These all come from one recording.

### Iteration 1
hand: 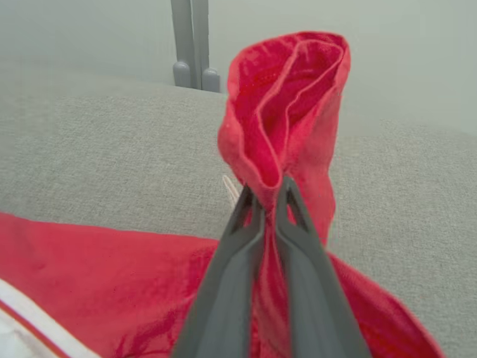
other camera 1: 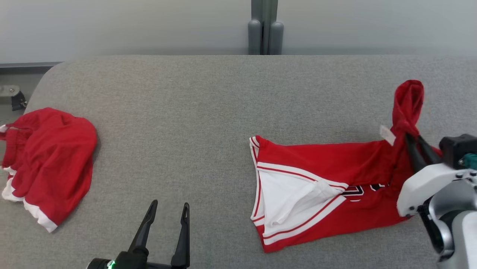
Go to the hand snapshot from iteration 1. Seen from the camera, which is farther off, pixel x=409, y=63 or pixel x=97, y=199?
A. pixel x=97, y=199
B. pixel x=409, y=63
B.
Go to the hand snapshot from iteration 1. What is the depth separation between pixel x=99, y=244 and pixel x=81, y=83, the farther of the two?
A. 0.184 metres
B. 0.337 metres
A.

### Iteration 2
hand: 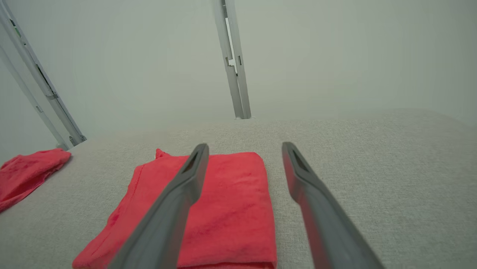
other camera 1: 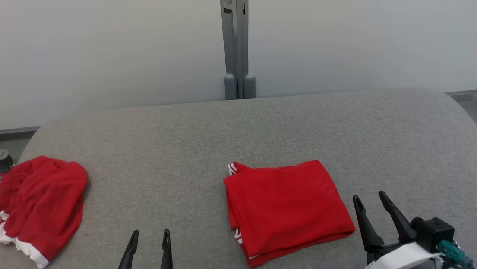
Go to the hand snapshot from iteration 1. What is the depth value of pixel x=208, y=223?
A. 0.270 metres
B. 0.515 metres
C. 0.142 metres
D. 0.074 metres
A.
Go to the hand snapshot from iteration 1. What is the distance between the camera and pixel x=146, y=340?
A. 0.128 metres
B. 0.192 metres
B.
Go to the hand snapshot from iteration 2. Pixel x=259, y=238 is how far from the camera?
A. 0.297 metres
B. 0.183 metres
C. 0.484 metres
B.
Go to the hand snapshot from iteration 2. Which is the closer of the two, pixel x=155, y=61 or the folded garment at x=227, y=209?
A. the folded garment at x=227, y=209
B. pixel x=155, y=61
A.
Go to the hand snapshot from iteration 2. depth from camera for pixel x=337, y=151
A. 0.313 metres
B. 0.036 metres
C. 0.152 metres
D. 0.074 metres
A.
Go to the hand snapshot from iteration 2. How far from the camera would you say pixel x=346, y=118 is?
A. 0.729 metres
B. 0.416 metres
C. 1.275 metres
B.
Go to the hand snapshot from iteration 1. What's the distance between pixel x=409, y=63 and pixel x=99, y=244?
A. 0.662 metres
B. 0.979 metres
A.
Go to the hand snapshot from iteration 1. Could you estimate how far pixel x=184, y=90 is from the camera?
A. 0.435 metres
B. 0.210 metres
A.
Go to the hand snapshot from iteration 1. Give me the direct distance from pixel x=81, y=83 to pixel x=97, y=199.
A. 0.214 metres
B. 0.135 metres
A.
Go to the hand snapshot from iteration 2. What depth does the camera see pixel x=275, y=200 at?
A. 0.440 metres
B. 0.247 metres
B.
